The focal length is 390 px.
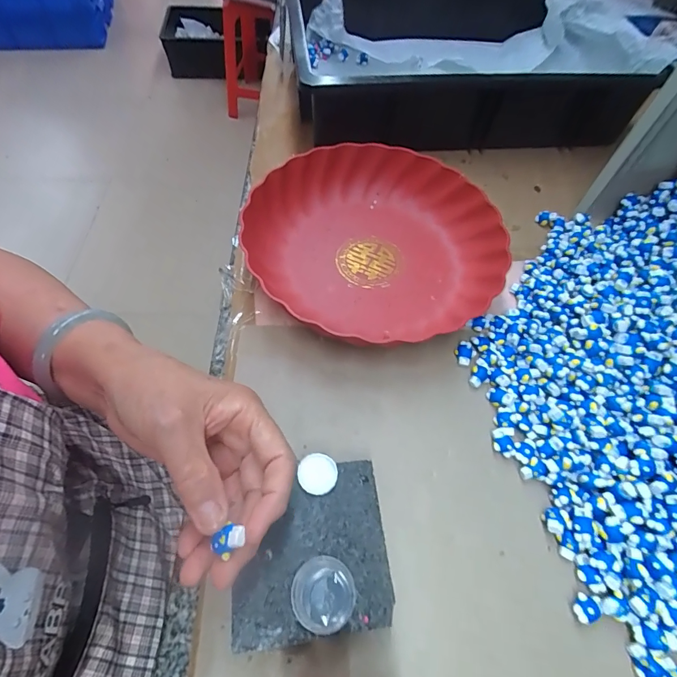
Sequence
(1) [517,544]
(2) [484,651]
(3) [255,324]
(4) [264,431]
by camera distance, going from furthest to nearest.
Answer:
(3) [255,324] > (1) [517,544] > (2) [484,651] > (4) [264,431]

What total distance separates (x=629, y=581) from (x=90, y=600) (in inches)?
14.01

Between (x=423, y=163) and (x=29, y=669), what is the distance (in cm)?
48.8

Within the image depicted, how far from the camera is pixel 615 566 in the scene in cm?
25.4

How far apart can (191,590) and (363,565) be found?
115 mm

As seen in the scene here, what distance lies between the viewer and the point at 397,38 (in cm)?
63.6

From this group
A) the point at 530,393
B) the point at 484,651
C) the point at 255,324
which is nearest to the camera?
the point at 484,651

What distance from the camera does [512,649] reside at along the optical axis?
244 mm

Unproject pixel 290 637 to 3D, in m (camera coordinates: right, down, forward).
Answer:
(-0.028, 0.173, 0.222)

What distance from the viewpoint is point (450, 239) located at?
425 millimetres

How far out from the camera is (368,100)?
459 mm

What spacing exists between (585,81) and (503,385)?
1.362 feet

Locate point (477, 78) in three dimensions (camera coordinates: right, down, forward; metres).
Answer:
(0.159, -0.297, 0.439)

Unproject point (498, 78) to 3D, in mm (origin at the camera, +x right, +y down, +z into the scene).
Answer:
(183, -297, 441)

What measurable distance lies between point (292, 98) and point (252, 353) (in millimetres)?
421

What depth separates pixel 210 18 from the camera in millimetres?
2200

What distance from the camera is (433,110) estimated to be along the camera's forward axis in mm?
490

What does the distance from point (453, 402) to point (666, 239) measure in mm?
262

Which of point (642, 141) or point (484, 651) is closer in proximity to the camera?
point (484, 651)

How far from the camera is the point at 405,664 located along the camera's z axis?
234 millimetres

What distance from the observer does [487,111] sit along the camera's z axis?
49.7 centimetres

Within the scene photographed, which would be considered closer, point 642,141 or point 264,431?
point 264,431
